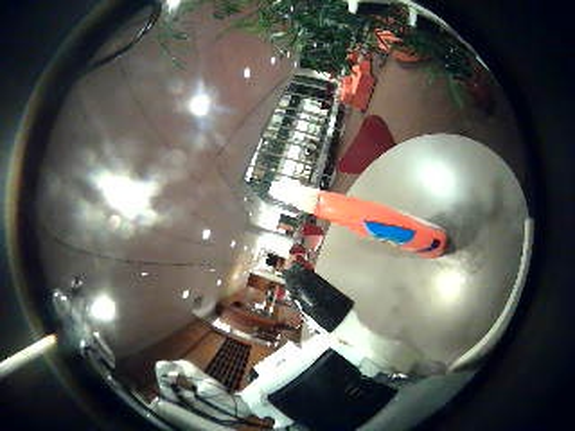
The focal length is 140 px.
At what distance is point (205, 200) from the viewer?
2.90 m

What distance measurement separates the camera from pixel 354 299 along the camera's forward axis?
12.70 inches

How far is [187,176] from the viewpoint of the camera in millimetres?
2188

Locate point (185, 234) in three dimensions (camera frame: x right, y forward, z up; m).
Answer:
(-2.133, 2.499, -0.469)

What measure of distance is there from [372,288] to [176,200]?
9.470 ft

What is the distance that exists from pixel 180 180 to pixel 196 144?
2.442 feet

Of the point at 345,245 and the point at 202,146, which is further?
the point at 202,146

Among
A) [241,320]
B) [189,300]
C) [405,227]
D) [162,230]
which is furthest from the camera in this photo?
[241,320]

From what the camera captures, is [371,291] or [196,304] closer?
[371,291]

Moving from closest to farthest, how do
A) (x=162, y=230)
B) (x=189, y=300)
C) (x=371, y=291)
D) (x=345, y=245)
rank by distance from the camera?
(x=371, y=291), (x=345, y=245), (x=162, y=230), (x=189, y=300)

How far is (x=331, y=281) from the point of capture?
1.720 feet

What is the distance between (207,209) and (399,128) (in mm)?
3943

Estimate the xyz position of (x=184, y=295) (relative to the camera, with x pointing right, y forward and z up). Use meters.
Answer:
(-2.600, 2.617, -2.127)

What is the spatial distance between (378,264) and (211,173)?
10.953 ft

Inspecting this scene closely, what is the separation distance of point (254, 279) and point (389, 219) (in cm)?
679.3

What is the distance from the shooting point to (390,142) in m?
0.55

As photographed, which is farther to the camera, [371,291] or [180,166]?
[180,166]

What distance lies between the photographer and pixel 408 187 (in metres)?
0.25

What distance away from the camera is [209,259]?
3.56m

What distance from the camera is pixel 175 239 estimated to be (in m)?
2.22

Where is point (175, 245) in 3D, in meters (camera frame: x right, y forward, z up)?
(-2.223, 2.231, -0.659)

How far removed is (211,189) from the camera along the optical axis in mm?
2979

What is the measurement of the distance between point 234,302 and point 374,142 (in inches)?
265.96
